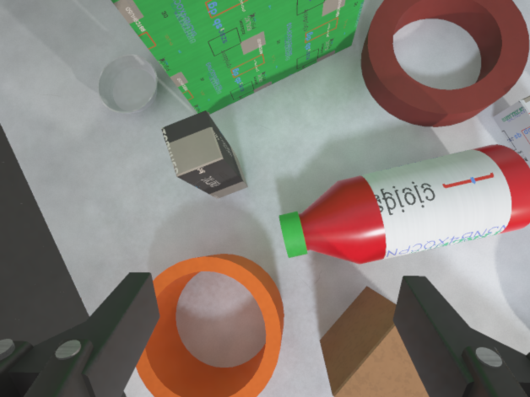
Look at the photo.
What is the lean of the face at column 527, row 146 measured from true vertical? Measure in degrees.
~0°
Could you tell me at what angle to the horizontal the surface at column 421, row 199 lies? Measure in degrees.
~5°
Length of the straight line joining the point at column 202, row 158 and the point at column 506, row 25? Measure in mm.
~239 millimetres
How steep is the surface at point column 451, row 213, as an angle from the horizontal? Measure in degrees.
~19°
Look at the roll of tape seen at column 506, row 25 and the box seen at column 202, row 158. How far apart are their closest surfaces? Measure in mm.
~120 millimetres
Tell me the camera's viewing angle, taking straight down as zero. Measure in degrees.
~10°
